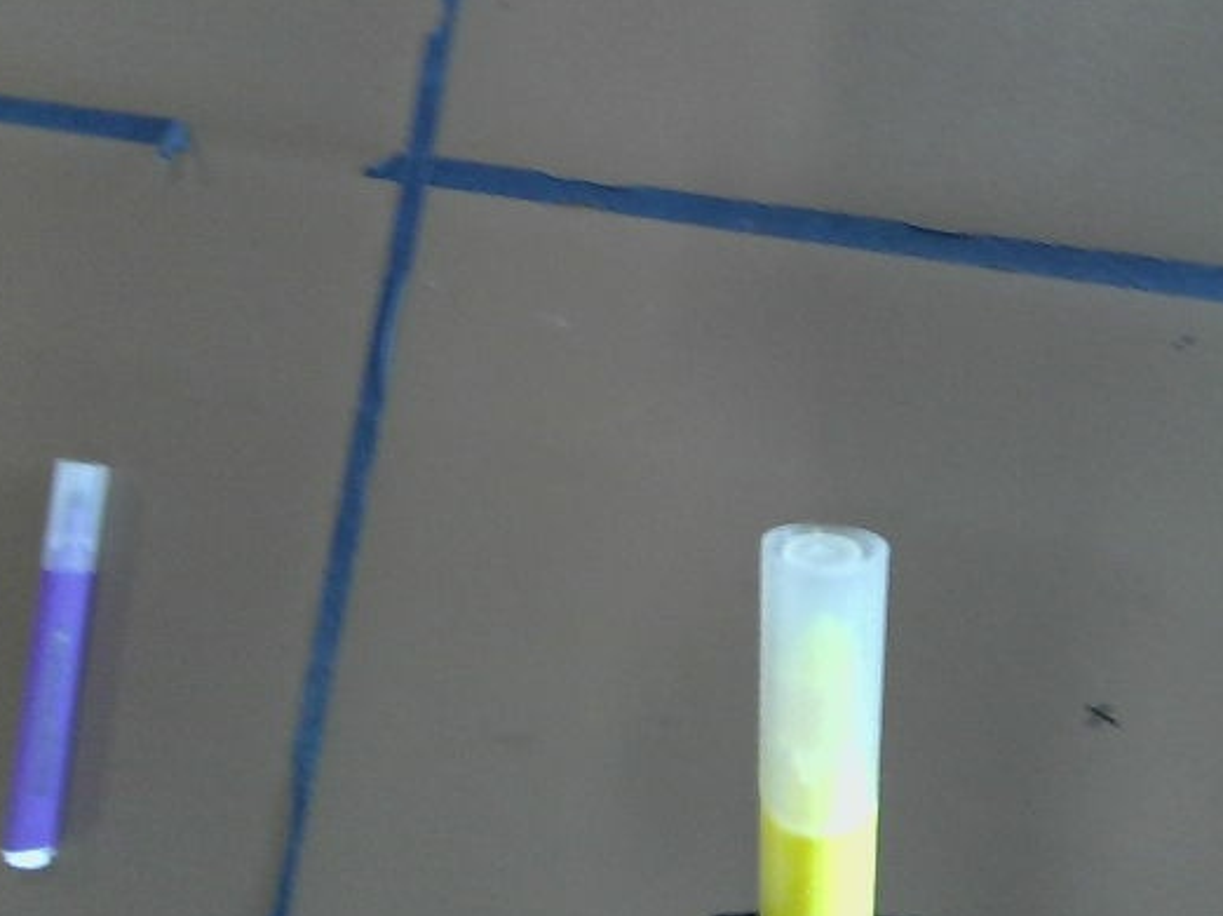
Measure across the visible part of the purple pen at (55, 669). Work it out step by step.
Real size ≈ 13.6 cm
Edge pixels: (28, 871), (83, 464)
Apparent size = √((83 - 28)² + (871 - 464)²) = 411 px
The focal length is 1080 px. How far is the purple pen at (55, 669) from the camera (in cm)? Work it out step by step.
Distance from the camera = focal length × real size / apparent size = 1080 × 13.6 / 411 = 35.7 cm
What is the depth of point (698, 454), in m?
0.332
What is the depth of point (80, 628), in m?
0.362
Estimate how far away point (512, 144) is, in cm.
35.2
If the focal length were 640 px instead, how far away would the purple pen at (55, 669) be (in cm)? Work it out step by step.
Distance from the camera = focal length × real size / apparent size = 640 × 13.6 / 411 = 21.2 cm
